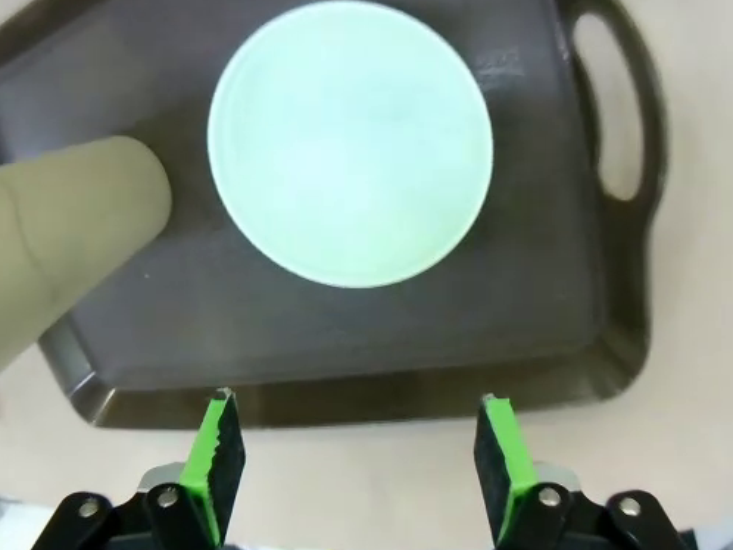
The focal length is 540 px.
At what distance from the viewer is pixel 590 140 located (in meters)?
0.227

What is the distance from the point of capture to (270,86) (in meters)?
0.211

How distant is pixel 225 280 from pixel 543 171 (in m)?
0.193

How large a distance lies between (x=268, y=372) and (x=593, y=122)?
243 millimetres

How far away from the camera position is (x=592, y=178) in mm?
233

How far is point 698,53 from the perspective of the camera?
0.193 m

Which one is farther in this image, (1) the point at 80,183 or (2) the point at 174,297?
(2) the point at 174,297

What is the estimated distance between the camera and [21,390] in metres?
0.457

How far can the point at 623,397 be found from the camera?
0.895 ft

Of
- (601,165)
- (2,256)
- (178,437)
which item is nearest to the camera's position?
(2,256)

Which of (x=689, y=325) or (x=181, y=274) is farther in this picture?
(x=181, y=274)

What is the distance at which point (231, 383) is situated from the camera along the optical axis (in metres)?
0.356

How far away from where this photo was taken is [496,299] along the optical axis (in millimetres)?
271

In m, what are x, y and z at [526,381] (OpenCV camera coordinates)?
(0.088, 0.058, 0.282)

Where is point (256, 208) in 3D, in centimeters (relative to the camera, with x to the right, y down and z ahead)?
(-4.8, -2.9, 22.9)

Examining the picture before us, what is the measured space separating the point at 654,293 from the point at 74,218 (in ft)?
0.930

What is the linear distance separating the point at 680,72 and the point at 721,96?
0.076ft

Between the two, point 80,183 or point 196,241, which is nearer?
point 80,183

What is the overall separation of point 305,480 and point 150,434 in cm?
14.2

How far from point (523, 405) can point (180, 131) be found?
246 millimetres

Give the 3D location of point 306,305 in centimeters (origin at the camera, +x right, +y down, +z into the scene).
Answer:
(-3.4, 1.7, 30.6)

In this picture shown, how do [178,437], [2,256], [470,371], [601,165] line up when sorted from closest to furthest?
[2,256] → [601,165] → [470,371] → [178,437]

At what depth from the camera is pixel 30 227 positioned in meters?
0.193
